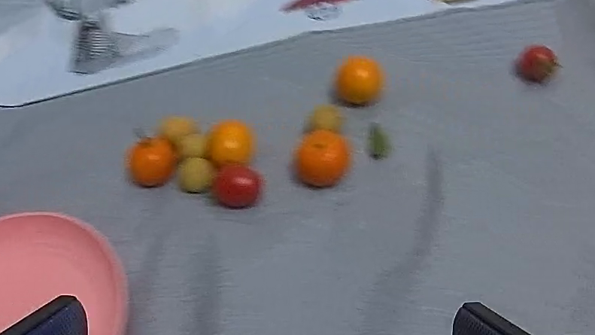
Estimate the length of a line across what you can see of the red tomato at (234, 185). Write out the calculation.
True size ≈ 3.4 cm
Endpoints: (214, 179), (260, 194)
Size in the image = √((260 - 214)² + (194 - 179)²) = 48 px
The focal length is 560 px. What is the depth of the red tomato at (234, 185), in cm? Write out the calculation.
Depth = focal length · true size / size in the image = 560 · 3.4 / 48 = 39.7 cm
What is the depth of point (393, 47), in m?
0.49
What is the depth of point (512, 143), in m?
0.38
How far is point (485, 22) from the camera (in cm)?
49.1
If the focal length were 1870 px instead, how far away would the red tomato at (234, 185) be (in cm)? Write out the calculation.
Depth = focal length · true size / size in the image = 1870 · 3.4 / 48 = 132.5 cm
